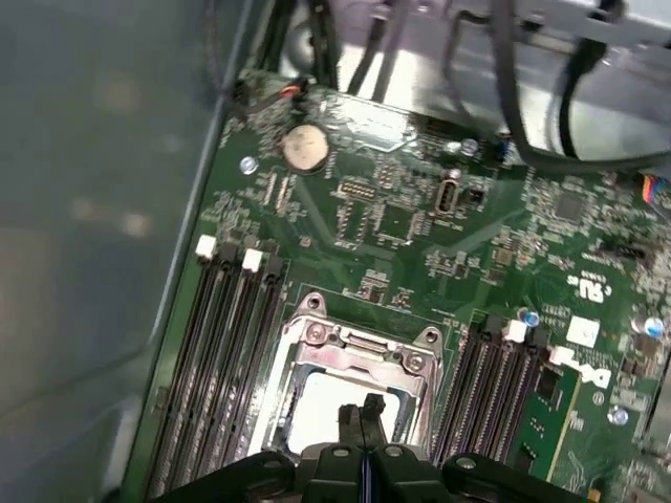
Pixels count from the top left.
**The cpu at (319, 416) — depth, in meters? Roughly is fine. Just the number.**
0.18

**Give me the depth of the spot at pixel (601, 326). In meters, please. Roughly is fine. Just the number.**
0.19

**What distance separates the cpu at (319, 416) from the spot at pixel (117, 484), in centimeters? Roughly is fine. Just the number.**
10

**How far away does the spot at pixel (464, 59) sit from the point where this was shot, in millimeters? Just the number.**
203

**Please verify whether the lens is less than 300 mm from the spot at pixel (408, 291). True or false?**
true

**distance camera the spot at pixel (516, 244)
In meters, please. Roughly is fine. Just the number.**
0.19

